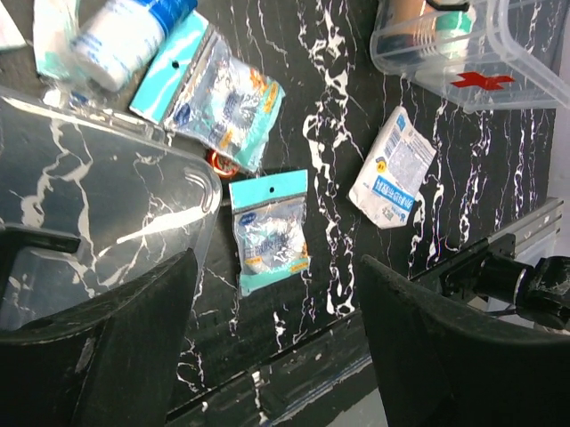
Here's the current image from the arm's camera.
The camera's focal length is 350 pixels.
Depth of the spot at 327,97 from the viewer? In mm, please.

312 millimetres.

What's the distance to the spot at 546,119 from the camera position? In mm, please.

572 millimetres.

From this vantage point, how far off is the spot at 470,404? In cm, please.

6.3 centimetres.

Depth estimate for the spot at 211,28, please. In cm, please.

23.7 centimetres.

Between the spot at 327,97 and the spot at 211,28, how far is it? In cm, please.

11.9 centimetres.

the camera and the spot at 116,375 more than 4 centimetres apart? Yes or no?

Yes.

